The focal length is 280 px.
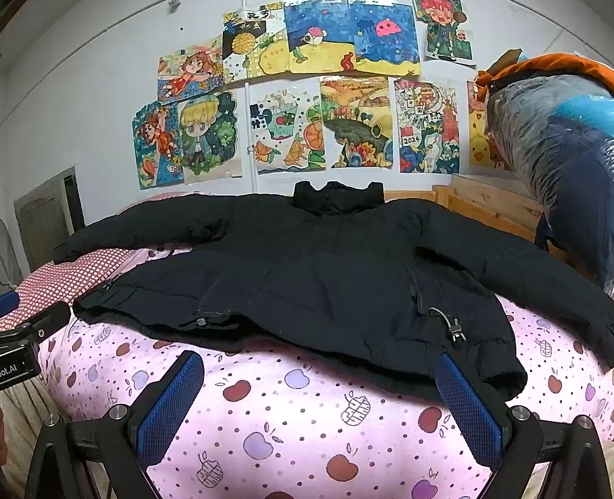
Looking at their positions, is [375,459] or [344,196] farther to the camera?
[344,196]

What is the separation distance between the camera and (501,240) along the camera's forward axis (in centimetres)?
38.2

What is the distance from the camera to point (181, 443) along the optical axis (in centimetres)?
16.2

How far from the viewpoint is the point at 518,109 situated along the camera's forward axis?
0.379 meters

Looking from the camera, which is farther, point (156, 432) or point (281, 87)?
point (281, 87)

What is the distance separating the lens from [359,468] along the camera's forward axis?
14.7 centimetres

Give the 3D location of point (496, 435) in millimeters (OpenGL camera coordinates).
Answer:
(53, -51, -50)

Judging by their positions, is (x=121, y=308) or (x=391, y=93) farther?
(x=391, y=93)

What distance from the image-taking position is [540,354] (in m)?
0.198

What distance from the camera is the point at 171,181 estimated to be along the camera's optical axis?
104.4 centimetres

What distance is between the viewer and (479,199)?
0.737m

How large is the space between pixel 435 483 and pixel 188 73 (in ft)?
4.244

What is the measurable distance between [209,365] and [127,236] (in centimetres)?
42.5

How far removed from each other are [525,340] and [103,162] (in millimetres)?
1553

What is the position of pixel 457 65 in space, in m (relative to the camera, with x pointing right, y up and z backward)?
(0.584, 0.756, -0.804)

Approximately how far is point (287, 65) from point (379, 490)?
1.122 meters

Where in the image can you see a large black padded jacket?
[329,276]

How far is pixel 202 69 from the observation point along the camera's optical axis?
2.851 feet
